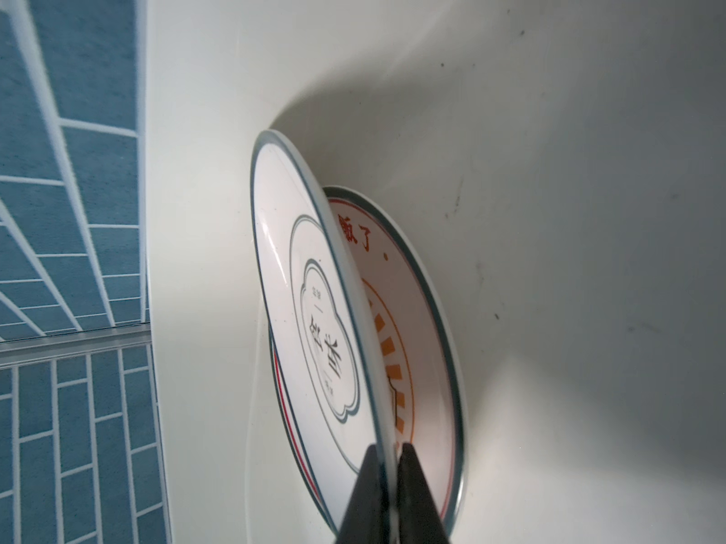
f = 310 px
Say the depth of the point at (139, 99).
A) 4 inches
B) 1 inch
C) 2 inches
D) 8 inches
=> D)
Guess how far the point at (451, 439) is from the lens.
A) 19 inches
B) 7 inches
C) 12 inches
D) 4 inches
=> D)
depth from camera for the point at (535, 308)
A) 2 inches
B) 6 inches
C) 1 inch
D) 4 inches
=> D)
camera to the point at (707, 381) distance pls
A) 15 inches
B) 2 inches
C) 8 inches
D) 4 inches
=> B)
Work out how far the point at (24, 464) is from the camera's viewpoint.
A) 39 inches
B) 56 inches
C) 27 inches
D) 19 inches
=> D)
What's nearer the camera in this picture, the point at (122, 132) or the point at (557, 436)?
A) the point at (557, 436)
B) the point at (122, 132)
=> A)
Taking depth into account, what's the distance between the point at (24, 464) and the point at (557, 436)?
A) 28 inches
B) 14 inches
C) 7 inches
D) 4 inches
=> A)
